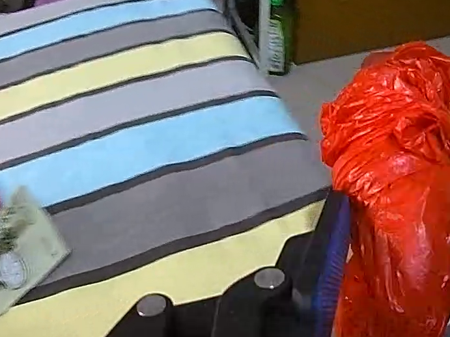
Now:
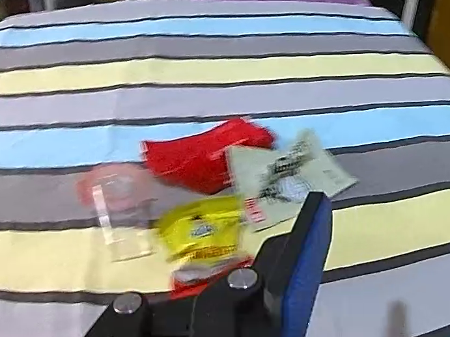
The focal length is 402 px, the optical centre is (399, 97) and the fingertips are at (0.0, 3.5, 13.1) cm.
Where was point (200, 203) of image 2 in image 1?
out of view
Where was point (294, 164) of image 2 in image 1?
[4, 240]
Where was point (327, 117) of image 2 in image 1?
[66, 154]
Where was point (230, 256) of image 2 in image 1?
out of view
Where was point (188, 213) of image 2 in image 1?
out of view
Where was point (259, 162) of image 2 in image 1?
out of view
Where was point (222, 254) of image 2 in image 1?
out of view
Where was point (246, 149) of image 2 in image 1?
out of view
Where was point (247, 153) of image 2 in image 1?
out of view
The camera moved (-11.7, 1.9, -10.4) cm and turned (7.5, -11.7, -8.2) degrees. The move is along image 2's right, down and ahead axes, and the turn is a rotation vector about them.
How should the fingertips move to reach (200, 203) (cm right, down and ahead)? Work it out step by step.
Same point in image 1: out of view, so can't triangulate
Depth ≈ 18.0 cm
Right of the camera ≈ -10.1 cm
Down from the camera ≈ 5.4 cm
Offset = (right, down, depth) - fingertips = (-10.1, 5.4, 18.0) - (0.0, 3.5, 13.1) = (-10.1, 1.9, 4.9) cm
Between the fingers? no
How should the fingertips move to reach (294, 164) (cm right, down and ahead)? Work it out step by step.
Same point in image 1: (4, 240)
Lens distortion: too large to triangulate
Depth ≈ 25.7 cm
Right of the camera ≈ -7.0 cm
Down from the camera ≈ 4.5 cm
Offset = (right, down, depth) - fingertips = (-7.0, 4.5, 25.7) - (0.0, 3.5, 13.1) = (-7.0, 1.0, 12.6) cm
Between the fingers? no
